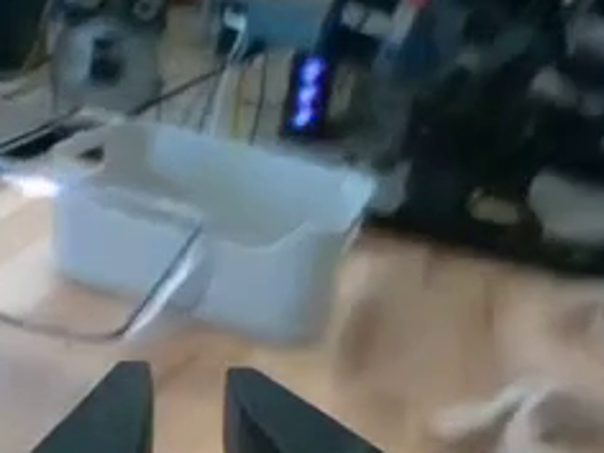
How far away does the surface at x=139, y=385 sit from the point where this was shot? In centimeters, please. about 9.6 cm
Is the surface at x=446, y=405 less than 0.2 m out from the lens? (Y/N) N
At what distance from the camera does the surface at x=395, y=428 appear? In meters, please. about 0.366 m
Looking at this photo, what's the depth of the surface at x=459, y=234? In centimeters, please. about 55.3 cm
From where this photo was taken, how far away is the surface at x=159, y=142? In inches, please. about 21.2 in
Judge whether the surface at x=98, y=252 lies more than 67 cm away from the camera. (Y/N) N
